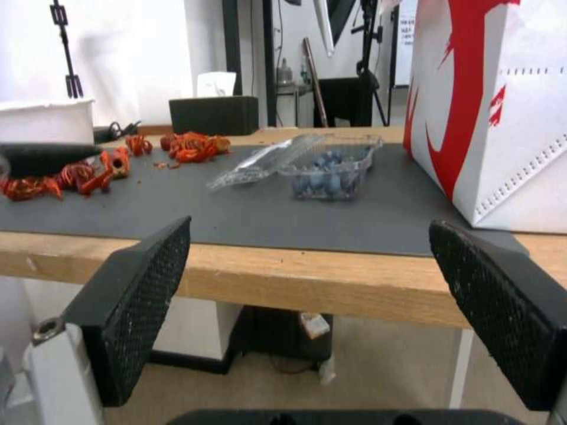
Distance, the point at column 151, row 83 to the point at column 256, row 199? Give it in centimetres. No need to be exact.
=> Approx. 70 cm
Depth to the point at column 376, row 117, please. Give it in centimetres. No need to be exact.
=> Approx. 237 cm
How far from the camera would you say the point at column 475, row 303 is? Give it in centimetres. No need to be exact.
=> Approx. 9 cm
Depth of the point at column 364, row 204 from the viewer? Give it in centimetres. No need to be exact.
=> Approx. 30 cm
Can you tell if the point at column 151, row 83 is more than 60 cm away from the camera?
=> Yes
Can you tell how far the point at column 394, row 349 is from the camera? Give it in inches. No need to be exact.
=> Approx. 48 in
